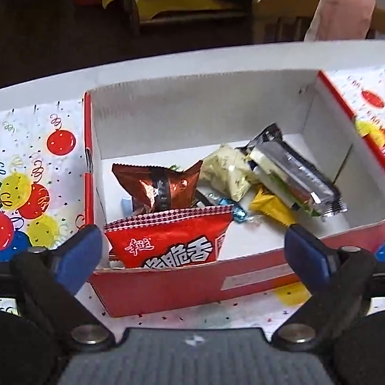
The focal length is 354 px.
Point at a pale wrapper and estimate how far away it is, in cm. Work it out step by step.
Pixel: (228, 169)
Endpoints: (203, 158), (253, 184)
Span in pixels = √((253 - 203)² + (184 - 158)²) = 56 px
Physical span ≈ 6.3 cm
Distance from the camera = focal length × physical span / span in pixels = 354 × 6.3 / 56 = 39.8 cm
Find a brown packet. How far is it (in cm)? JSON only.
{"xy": [158, 188], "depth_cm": 30.5}
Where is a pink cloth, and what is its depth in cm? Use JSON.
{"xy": [325, 15], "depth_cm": 85.4}
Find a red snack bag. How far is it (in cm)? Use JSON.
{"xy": [170, 244], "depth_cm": 27.2}
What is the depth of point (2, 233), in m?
0.351
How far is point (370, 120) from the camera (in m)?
0.511
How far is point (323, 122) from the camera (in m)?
0.417
